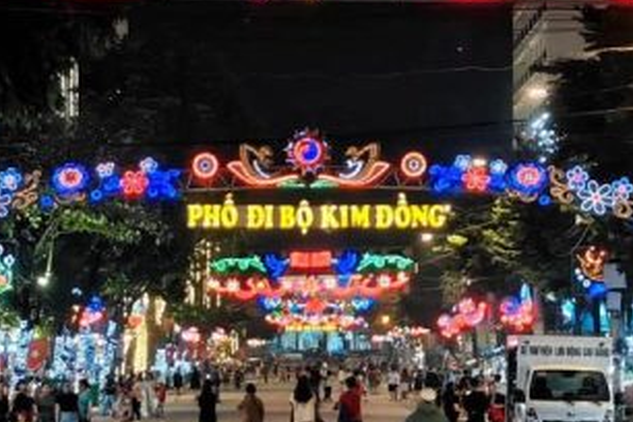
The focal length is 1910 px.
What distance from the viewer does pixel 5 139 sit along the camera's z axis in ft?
165

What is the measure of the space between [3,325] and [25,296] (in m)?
6.05

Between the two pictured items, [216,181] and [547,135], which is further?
[547,135]

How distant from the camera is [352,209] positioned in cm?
6577

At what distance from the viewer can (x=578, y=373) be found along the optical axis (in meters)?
40.0

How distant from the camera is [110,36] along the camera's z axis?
2621cm

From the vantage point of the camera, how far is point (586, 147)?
63.2m

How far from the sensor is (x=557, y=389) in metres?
39.7

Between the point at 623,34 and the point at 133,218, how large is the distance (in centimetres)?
1811

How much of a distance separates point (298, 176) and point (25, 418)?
13.1m

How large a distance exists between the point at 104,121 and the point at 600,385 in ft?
77.9

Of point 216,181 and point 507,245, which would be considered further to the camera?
point 507,245

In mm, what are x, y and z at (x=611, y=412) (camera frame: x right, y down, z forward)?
(6043, 4134, 39300)

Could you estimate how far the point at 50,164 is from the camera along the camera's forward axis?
50922 mm

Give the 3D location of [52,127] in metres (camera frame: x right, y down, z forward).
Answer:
(-7.24, -2.30, 52.35)

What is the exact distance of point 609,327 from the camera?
249 feet

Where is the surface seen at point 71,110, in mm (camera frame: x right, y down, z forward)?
(-10131, -4146, 78861)

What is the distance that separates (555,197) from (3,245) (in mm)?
22505

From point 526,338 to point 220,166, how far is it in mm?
12104

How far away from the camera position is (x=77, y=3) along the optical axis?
25.0m
